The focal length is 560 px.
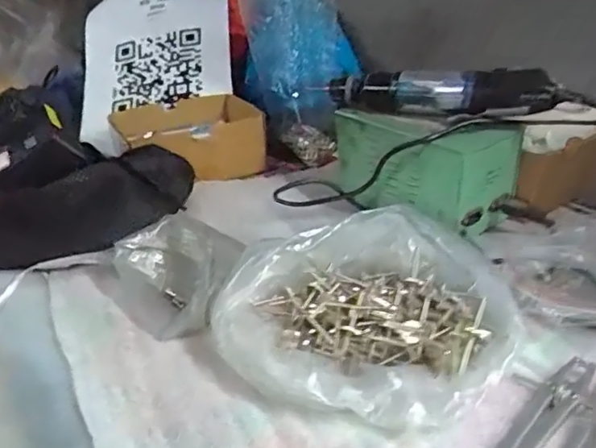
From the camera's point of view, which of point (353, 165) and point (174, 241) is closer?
point (174, 241)

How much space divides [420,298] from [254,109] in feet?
1.173

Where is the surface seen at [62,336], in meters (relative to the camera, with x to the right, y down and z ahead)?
(-0.168, 0.080, 0.402)

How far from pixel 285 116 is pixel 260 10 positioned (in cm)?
14.6

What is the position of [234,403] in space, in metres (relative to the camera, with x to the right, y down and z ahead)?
(-0.039, 0.111, 0.349)

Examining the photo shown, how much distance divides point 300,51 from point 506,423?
19.18 inches

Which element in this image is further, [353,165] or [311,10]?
[311,10]

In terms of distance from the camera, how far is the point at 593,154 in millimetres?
556

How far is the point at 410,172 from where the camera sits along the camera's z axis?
51.4 cm

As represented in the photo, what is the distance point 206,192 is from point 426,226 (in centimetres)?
27.0

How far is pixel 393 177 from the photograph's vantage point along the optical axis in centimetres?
52.6

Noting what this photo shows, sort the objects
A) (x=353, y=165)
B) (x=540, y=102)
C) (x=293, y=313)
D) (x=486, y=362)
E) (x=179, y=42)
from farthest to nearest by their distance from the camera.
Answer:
(x=179, y=42), (x=353, y=165), (x=540, y=102), (x=293, y=313), (x=486, y=362)

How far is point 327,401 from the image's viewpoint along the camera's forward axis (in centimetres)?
33.2

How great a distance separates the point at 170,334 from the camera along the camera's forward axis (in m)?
0.415

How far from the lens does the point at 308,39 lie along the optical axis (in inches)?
26.26

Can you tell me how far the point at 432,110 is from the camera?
1.688 ft

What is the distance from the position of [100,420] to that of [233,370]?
0.281 ft

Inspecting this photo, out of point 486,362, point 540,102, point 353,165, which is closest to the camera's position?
point 486,362

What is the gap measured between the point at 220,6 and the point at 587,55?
51.9 cm

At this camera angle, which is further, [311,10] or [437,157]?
[311,10]

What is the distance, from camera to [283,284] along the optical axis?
0.430m

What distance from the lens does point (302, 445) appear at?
1.054ft

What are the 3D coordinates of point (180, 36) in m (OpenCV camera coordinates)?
(-0.165, -0.262, 0.789)
